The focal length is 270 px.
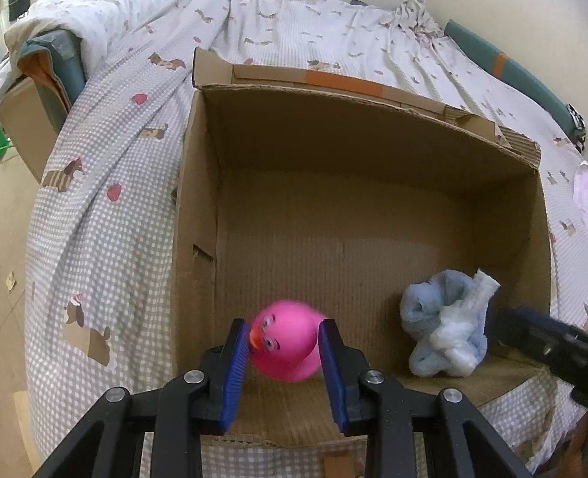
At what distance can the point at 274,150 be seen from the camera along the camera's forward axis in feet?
0.64

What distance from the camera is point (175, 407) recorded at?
5.9cm

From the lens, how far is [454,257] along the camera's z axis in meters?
0.24

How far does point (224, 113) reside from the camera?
144 millimetres

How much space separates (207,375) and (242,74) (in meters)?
0.31

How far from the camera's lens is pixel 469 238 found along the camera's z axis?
9.89 inches

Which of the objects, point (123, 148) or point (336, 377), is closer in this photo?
point (336, 377)

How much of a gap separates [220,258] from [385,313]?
5.84 inches

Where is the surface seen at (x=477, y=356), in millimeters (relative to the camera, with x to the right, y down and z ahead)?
(158, 96, 172)

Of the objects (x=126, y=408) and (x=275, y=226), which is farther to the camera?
(x=275, y=226)

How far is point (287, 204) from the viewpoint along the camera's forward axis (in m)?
0.23

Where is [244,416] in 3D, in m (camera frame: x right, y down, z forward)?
(-0.028, 0.101, 0.127)

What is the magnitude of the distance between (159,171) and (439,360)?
342mm

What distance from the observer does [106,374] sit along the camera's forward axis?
15.7 centimetres

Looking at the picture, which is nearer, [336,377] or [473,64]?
[336,377]

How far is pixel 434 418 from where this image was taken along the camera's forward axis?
59mm

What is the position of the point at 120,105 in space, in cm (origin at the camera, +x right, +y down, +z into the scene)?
(-25.6, -20.7, 30.4)

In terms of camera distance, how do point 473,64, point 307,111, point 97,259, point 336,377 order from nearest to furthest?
1. point 336,377
2. point 307,111
3. point 97,259
4. point 473,64

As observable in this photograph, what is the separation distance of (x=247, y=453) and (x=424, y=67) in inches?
37.01

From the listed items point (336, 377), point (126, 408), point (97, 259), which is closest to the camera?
point (126, 408)

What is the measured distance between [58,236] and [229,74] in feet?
0.85

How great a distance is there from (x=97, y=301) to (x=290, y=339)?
0.634 feet

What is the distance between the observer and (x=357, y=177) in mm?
239
